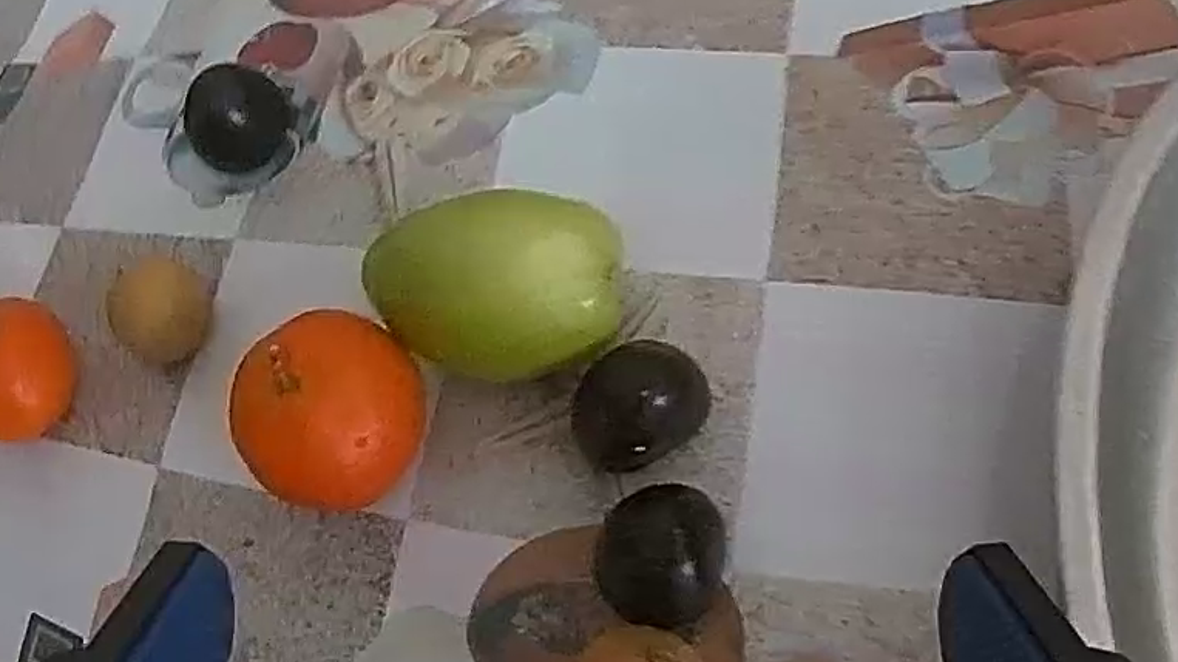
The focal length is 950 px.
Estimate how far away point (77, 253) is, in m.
0.244
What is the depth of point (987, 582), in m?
0.097
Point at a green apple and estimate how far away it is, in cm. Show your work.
Pixel: (502, 281)
Edges: (363, 284), (618, 284)
Apparent size = 618 - 363 = 255 px
Actual size ≈ 5.0 cm
Depth = focal length · actual size / apparent size = 950 · 5.0 / 255 = 18.6 cm
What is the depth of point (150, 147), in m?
0.255
